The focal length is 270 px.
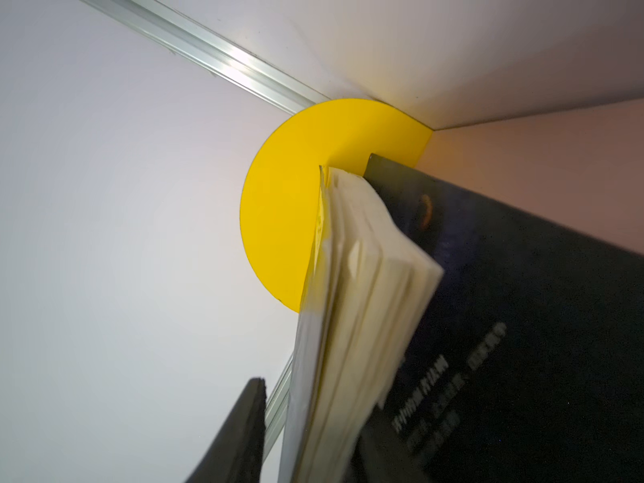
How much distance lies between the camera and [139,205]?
1.097 feet

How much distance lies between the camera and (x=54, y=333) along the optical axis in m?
0.365

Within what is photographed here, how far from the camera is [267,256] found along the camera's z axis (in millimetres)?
261

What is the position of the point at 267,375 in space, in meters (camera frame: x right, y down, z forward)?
(-0.084, 0.192, 0.417)

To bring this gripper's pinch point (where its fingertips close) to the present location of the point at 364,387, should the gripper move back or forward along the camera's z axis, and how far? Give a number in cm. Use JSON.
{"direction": "back", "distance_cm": 2.5}

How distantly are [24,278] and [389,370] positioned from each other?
1.637 ft

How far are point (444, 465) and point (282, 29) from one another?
23.8 cm

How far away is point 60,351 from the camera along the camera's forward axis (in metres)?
0.373

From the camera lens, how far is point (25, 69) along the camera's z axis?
0.928 ft

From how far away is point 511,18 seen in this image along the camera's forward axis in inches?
3.98

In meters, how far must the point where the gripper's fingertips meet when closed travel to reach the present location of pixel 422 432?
0.045

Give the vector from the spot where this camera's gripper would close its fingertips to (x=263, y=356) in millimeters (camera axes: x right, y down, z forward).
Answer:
(-81, 114, 313)

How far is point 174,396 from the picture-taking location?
41.0 cm

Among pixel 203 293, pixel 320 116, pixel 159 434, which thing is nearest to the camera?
pixel 320 116

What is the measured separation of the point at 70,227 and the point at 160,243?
0.375 feet

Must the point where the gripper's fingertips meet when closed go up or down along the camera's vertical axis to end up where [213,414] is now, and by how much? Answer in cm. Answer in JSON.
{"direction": "down", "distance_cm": 20.8}

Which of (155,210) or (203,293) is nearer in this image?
(155,210)

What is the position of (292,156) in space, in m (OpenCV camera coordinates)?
(-0.027, -0.070, 0.237)

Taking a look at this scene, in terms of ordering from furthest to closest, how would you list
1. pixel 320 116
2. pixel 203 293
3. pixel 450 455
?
pixel 203 293, pixel 320 116, pixel 450 455

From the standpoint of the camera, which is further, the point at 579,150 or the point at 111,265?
the point at 111,265

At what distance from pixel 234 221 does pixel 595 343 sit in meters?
0.340

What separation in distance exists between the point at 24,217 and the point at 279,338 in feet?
1.202

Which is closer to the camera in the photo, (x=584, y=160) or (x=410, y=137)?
(x=584, y=160)

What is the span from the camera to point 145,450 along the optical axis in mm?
431

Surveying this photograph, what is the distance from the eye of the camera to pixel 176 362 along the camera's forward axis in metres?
0.396

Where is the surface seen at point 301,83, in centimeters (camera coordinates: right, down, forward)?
(-2.3, -16.1, 29.0)
